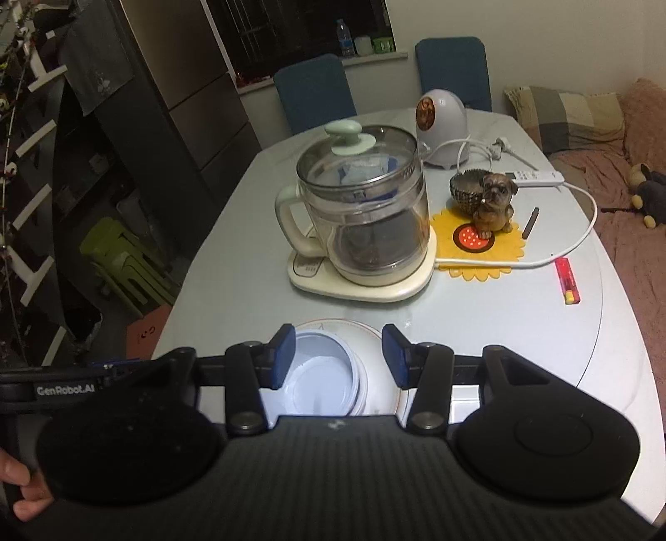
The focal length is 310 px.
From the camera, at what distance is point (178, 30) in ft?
3.382

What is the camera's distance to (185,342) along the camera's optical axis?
0.489m

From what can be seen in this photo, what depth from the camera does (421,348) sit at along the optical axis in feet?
0.312

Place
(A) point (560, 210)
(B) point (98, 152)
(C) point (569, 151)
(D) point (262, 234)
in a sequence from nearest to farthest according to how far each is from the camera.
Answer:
(A) point (560, 210) < (D) point (262, 234) < (C) point (569, 151) < (B) point (98, 152)

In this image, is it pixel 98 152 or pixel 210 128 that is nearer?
pixel 210 128

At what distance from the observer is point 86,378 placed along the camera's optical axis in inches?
4.67

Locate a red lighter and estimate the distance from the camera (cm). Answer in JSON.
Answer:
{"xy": [568, 281], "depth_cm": 36.3}

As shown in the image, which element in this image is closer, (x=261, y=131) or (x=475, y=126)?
(x=475, y=126)

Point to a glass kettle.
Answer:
(362, 217)

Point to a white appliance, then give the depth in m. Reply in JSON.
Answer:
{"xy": [441, 121], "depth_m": 0.547}

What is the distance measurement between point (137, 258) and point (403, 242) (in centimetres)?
158.5

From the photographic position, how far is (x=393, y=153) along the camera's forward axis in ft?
1.066

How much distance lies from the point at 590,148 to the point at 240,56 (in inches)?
78.30

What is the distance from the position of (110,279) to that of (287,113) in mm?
1303

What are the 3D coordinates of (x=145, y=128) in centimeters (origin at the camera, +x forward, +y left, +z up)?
(117.6, 92.1, 61.1)

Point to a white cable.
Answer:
(531, 264)

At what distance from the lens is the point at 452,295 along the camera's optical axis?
41.9 centimetres

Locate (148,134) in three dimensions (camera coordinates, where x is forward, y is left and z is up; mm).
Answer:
(1203, 910, 588)

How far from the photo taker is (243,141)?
5.311 feet

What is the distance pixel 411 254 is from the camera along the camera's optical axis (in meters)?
0.400

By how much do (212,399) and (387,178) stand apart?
387 mm

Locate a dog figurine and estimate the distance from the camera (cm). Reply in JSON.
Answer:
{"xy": [493, 204], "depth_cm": 41.9}
